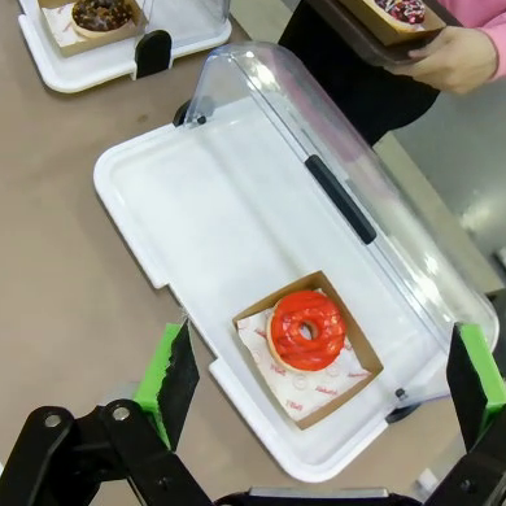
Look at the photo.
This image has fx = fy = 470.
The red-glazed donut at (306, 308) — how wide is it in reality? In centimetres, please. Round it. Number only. 9
